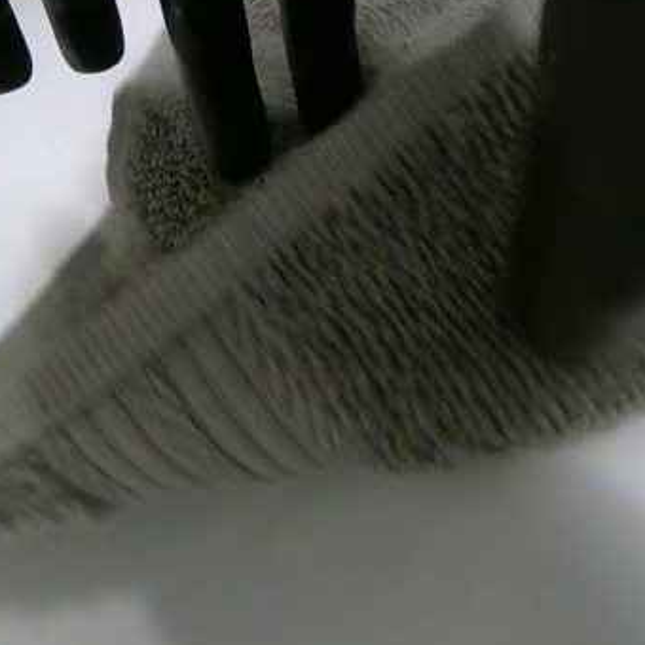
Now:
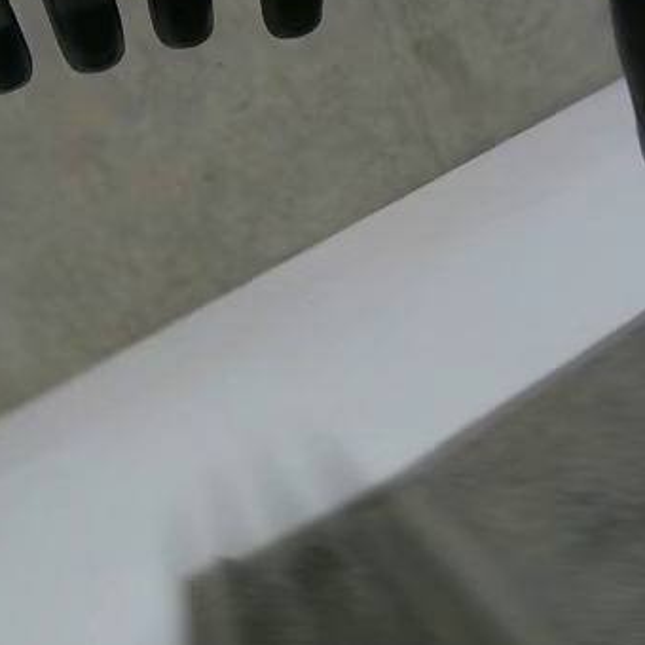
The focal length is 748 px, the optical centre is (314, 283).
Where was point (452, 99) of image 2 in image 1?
out of view
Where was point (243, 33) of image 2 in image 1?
out of view
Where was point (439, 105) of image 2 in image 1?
out of view
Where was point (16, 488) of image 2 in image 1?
out of view
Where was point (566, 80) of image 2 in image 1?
out of view
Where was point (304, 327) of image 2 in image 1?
out of view
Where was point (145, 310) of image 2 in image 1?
out of view
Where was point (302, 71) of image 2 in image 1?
out of view
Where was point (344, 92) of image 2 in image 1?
out of view
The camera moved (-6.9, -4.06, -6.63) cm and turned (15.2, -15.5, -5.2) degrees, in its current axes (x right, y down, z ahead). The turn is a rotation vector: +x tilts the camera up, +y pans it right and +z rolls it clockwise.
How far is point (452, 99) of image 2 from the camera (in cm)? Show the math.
Match in image 1: out of view, so can't triangulate
Estimated depth ≈ 69.3 cm
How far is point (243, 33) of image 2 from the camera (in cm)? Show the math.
Match in image 1: out of view, so can't triangulate
Estimated depth ≈ 63.0 cm
